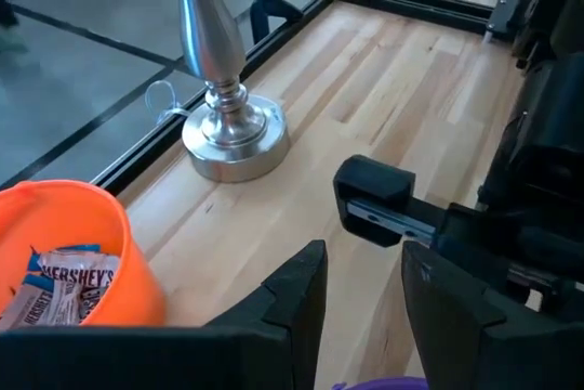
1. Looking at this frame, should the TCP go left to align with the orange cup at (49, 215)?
Yes
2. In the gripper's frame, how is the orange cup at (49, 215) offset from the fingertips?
Left: 24.5 cm / down: 5.4 cm / forward: 16.4 cm
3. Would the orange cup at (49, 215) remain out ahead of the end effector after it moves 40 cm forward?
No
